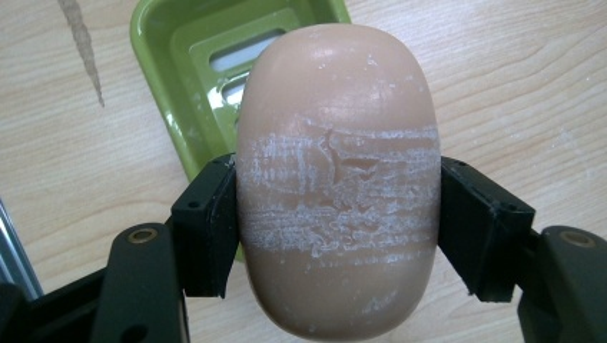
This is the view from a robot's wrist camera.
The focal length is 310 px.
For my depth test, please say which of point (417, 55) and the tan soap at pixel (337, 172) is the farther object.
Checking point (417, 55) against the tan soap at pixel (337, 172), the farther from the camera turns out to be point (417, 55).
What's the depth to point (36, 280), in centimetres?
The distance between the lens and point (36, 280) is 17.3 cm.
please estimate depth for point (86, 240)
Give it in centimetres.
The z-distance from the camera to point (86, 240) is 17.2 cm.
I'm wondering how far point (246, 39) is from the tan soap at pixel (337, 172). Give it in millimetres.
Going straight from the tan soap at pixel (337, 172) to point (246, 39) covers 119 mm.
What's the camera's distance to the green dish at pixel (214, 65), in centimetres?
The camera is separated from the green dish at pixel (214, 65) by 15.9 cm.
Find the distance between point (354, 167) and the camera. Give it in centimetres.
The depth of point (354, 167) is 6.8 cm.
